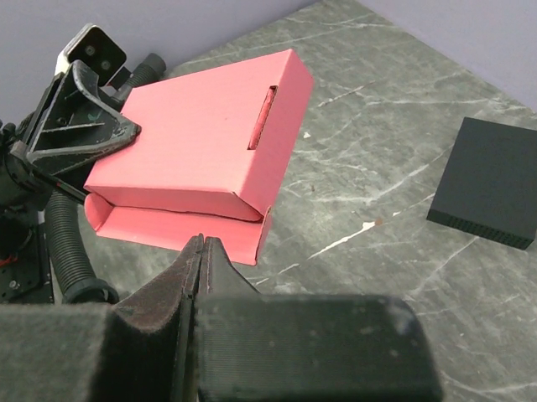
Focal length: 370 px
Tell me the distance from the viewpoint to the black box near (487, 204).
16.0 inches
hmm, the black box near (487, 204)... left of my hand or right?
right
